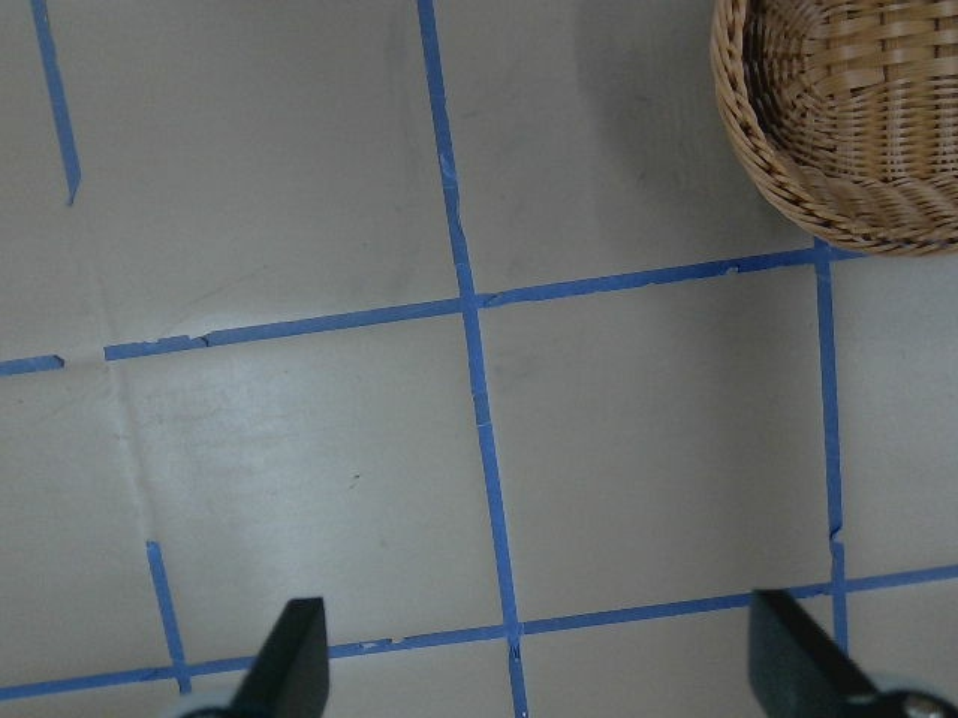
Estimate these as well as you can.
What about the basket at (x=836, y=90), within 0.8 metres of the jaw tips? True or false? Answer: true
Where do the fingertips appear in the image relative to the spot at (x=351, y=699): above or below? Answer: above
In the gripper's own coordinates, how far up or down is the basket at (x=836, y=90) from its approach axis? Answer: 0.193 metres up
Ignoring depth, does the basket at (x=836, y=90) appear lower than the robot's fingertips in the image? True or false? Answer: false
